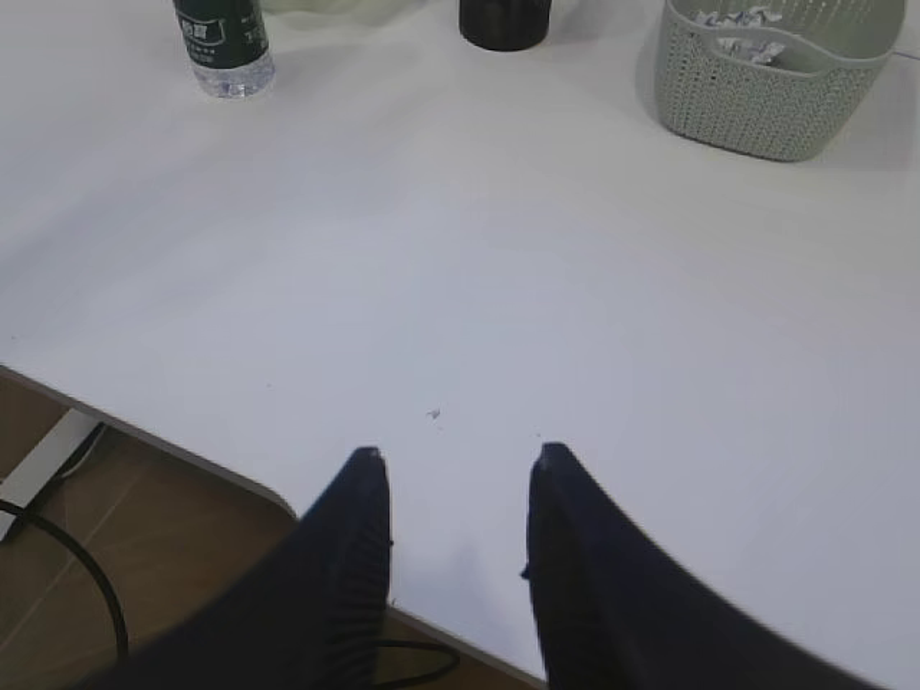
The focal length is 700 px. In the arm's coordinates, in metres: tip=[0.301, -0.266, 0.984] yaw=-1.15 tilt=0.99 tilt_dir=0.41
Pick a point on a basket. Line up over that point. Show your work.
Basket: at (771, 81)
Where the gripper would land: (437, 649)
Error right in the image ~ 0.215 m
Error up in the image ~ 0.330 m
Image right, in the arm's axes = (cos(yaw), sin(yaw)) = (cos(-1.15), sin(-1.15)) = (0.408, -0.913)
Image up, in the arm's axes = (-sin(yaw), cos(yaw)) = (0.913, 0.408)
Move = error right * image right + error up * image up = 0.215 * (0.408, -0.913) + 0.330 * (0.913, 0.408) = (0.389, -0.062) m
Target = tip + move = (0.301, -0.266) + (0.389, -0.062) = (0.690, -0.328) m
Distance to move = sqrt(0.389**2 + (-0.062)**2) = 0.394 m
Lined up before the move (within 0.02 m)? 0.394 >= 0.02, so no
